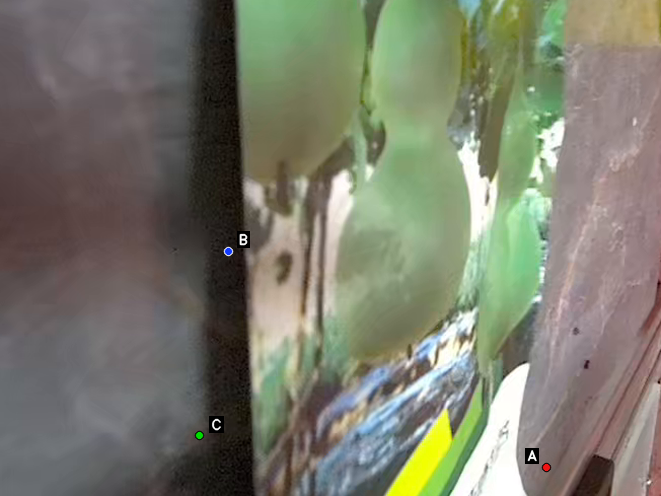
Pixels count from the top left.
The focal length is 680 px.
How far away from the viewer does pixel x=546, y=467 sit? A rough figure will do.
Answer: 0.25 m
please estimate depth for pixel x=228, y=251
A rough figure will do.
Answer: 0.09 m
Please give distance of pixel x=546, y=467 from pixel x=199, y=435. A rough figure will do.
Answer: 0.20 m
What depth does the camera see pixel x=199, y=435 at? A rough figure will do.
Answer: 0.09 m
